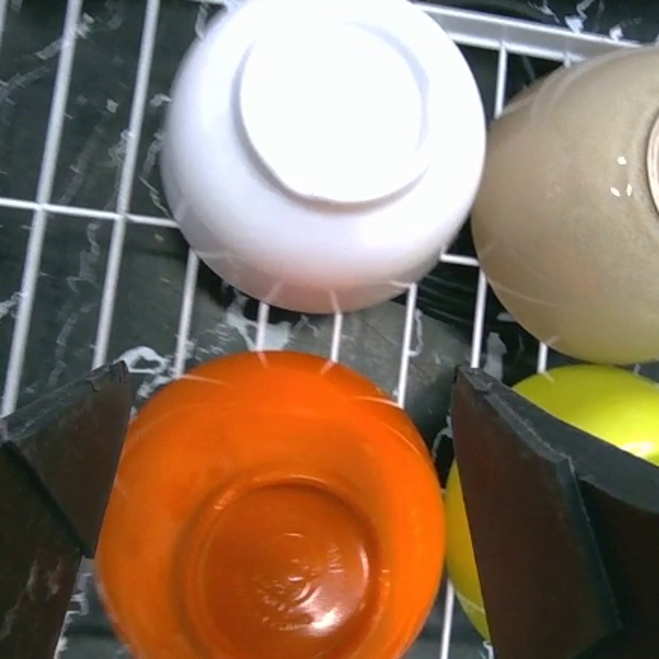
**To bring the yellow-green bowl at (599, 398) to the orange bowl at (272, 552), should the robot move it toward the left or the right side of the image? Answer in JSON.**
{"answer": "left"}

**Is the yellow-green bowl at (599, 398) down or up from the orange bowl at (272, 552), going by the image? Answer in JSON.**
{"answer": "up"}

